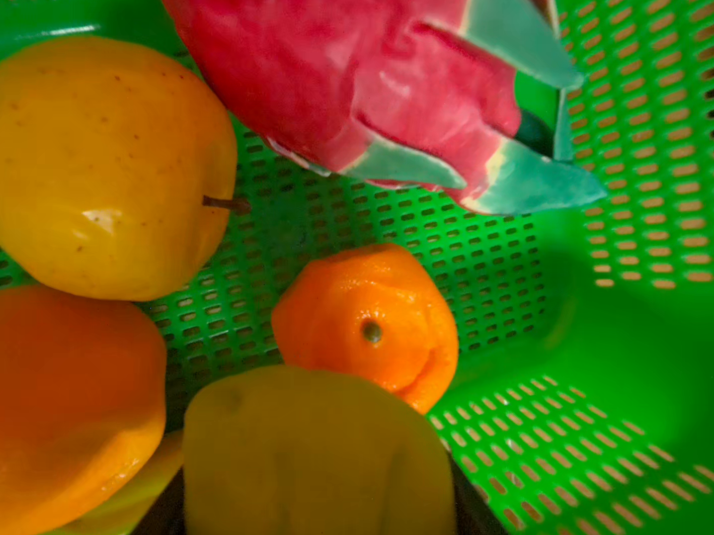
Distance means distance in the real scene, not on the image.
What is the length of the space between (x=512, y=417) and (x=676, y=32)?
166mm

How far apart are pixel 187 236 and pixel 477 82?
0.318ft

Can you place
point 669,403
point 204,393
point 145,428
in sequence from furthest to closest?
1. point 669,403
2. point 145,428
3. point 204,393

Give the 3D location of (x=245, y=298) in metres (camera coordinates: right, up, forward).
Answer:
(-0.054, -0.014, 0.158)

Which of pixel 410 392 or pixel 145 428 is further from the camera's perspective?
pixel 410 392

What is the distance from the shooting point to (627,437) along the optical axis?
155 millimetres

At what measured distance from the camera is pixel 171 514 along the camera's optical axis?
7.0cm

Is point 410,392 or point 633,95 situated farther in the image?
point 633,95

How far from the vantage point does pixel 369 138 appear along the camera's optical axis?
10.3 cm

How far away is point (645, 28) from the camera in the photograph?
6.20 inches

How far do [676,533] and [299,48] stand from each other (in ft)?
0.595

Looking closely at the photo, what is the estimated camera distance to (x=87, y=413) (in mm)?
91

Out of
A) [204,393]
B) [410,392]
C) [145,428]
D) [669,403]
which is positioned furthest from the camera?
[669,403]

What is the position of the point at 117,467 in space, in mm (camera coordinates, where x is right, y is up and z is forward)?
(-77, -60, 101)

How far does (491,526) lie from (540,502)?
3.18 inches

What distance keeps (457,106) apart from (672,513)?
145mm

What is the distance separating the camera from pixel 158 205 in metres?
0.089

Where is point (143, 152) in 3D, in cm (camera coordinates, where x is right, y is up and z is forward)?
(-5.8, 2.9, 8.5)

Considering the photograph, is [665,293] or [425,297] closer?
[425,297]

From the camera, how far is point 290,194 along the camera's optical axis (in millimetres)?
163

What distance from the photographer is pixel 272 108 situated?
10.0 centimetres

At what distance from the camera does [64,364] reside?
0.093 m

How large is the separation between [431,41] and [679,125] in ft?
0.430
